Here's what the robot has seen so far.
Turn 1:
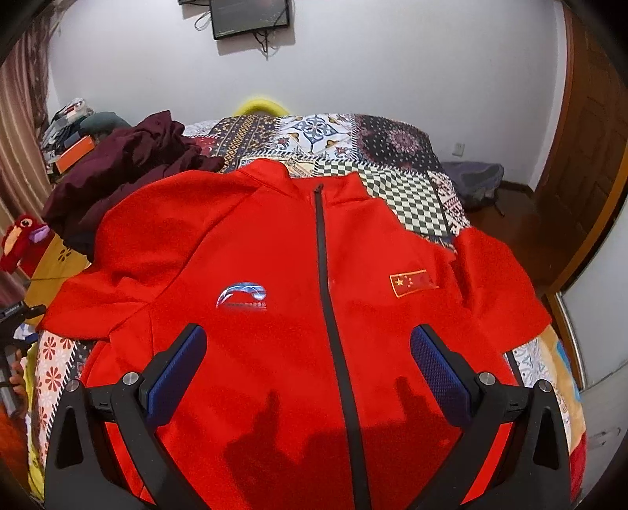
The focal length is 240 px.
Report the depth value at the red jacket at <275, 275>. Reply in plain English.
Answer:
The camera is separated from the red jacket at <275, 275> by 28cm.
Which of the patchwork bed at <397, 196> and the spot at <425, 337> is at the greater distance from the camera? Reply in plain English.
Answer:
Out of the patchwork bed at <397, 196> and the spot at <425, 337>, the one further from the camera is the patchwork bed at <397, 196>.
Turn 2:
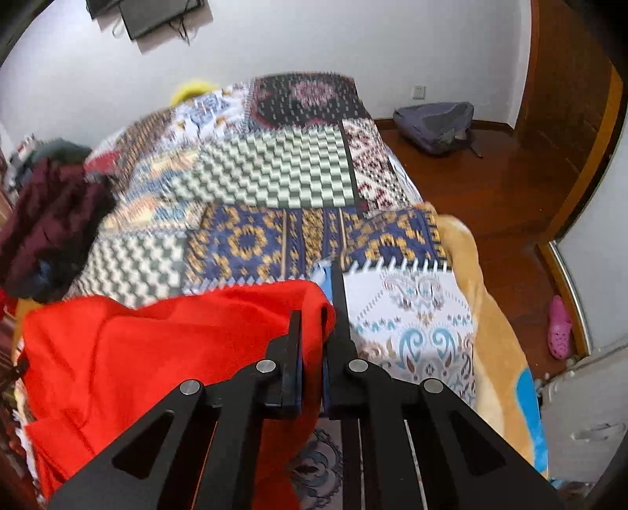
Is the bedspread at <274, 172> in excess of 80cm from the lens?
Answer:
No
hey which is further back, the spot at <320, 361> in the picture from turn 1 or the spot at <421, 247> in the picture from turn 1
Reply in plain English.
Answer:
Of the spot at <320, 361> in the picture from turn 1 and the spot at <421, 247> in the picture from turn 1, the more remote from the camera is the spot at <421, 247> in the picture from turn 1.
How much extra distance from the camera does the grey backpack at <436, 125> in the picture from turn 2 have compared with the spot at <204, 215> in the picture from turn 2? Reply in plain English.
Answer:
The distance from the camera to the grey backpack at <436, 125> in the picture from turn 2 minus the distance to the spot at <204, 215> in the picture from turn 2 comes out to 65cm.
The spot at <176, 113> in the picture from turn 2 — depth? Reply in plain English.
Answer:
The estimated depth of the spot at <176, 113> in the picture from turn 2 from the camera is 44cm.
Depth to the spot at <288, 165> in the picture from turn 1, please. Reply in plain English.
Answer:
From the lens, the spot at <288, 165> in the picture from turn 1 is about 48cm away.
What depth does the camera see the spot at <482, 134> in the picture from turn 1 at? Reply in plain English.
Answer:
Along the camera's viewing axis, the spot at <482, 134> in the picture from turn 1 is 108cm out.
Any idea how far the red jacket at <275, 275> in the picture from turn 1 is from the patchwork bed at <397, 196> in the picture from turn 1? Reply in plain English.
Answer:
The distance from the red jacket at <275, 275> in the picture from turn 1 to the patchwork bed at <397, 196> in the picture from turn 1 is 30cm.
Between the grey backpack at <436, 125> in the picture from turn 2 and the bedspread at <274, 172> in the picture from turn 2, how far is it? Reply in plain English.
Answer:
Straight-line distance, the bedspread at <274, 172> in the picture from turn 2 to the grey backpack at <436, 125> in the picture from turn 2: 104cm.
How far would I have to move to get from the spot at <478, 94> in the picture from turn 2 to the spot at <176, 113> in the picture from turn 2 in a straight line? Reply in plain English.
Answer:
The segment joining the spot at <478, 94> in the picture from turn 2 and the spot at <176, 113> in the picture from turn 2 has a length of 166cm.
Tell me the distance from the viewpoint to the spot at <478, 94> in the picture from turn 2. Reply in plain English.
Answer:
The spot at <478, 94> in the picture from turn 2 sits 96cm from the camera.
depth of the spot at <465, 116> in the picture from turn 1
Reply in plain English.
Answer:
From the lens, the spot at <465, 116> in the picture from turn 1 is about 102cm away.
